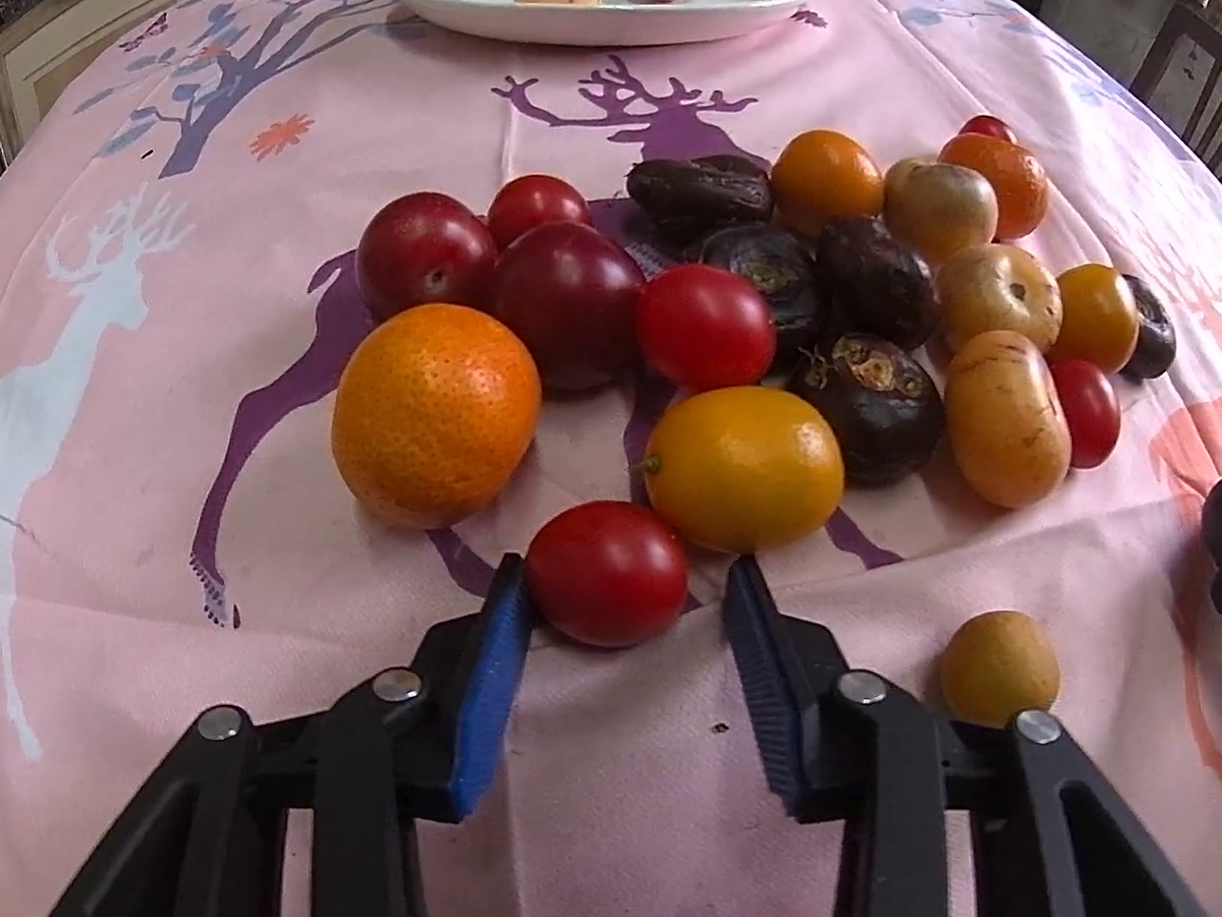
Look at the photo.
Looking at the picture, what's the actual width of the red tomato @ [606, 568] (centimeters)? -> Around 3.1 cm, I'd say.
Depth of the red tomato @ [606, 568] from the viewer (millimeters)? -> I'd say 107 mm.
